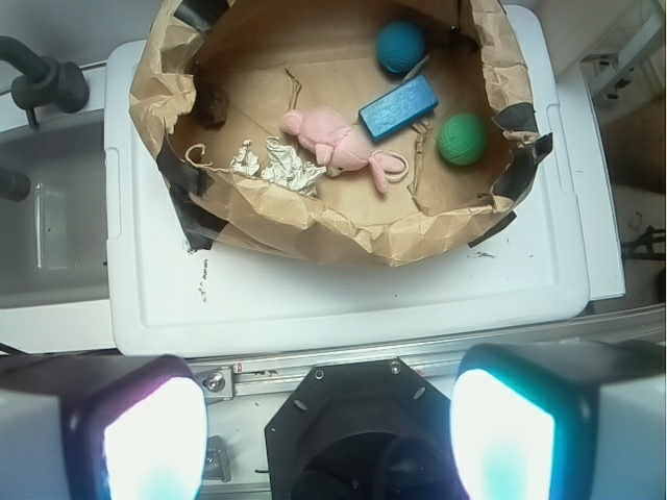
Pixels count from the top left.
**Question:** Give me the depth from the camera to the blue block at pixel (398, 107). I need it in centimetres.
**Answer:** approximately 29.4 centimetres

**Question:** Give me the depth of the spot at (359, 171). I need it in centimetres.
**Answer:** approximately 30.7 centimetres

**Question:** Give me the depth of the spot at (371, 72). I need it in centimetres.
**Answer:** approximately 31.5 centimetres

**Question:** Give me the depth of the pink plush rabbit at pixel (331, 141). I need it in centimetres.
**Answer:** approximately 29.3 centimetres

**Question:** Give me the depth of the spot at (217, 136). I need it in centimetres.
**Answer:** approximately 30.8 centimetres

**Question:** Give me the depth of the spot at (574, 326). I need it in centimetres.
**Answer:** approximately 31.5 centimetres

